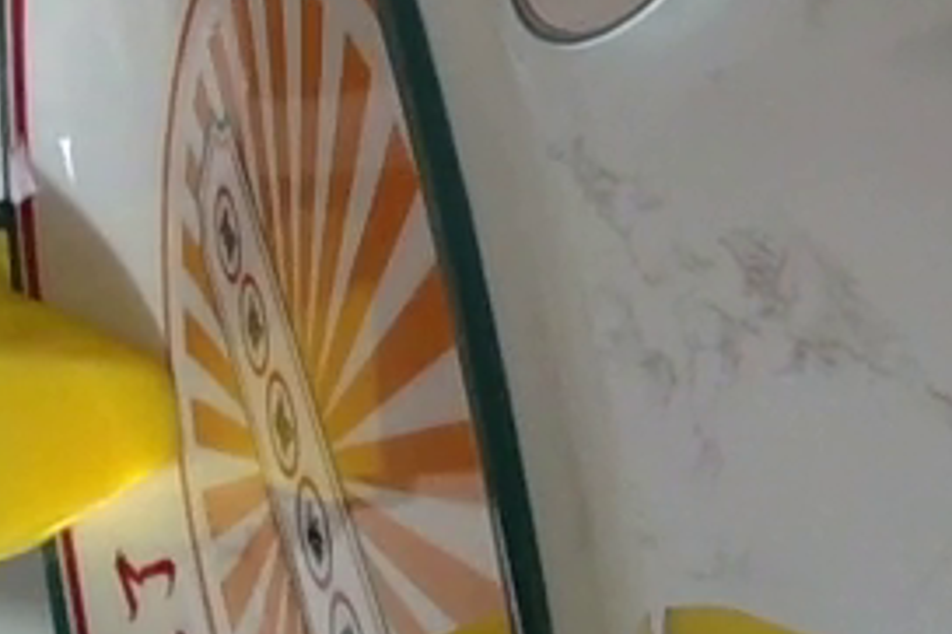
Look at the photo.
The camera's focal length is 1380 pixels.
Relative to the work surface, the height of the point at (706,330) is 0.0 inches.
